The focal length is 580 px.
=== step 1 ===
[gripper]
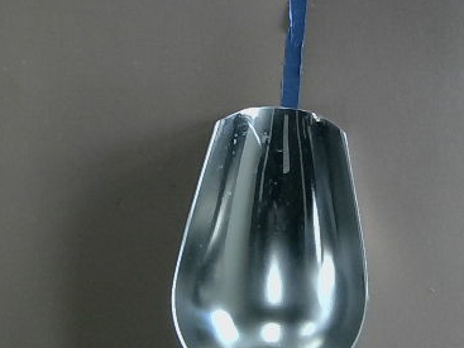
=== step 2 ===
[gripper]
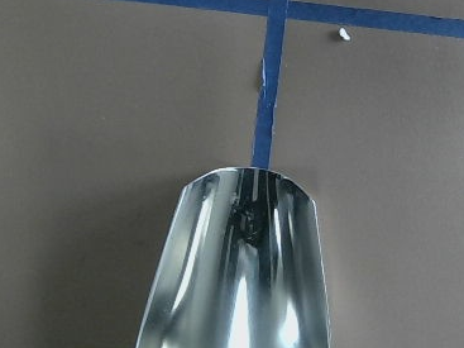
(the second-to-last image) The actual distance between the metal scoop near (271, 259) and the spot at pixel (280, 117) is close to 7.8cm.
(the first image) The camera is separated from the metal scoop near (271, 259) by 31.0cm.
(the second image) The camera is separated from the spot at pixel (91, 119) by 33.5cm.
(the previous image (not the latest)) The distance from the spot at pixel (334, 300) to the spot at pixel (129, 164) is 13.7cm.
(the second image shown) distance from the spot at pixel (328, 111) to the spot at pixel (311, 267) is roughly 8.6cm
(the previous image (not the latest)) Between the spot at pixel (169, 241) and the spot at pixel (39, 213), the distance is 7.6cm.
